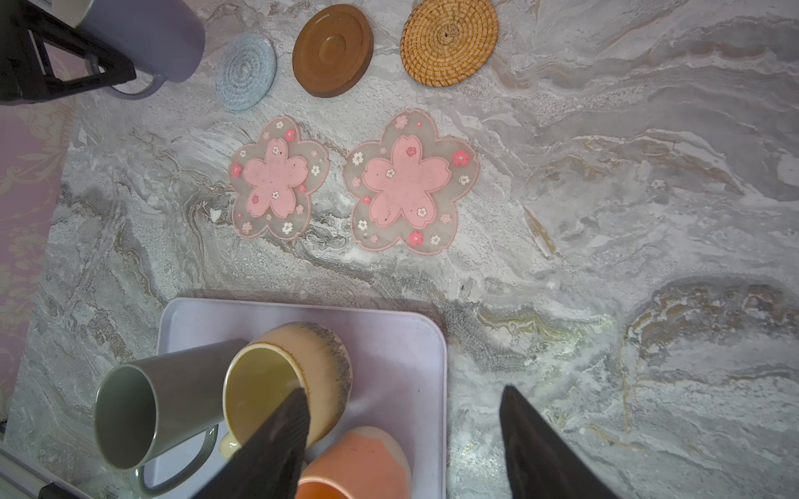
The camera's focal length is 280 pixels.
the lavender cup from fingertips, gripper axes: left by 233 mm; up by 130 mm; forward by 259 mm
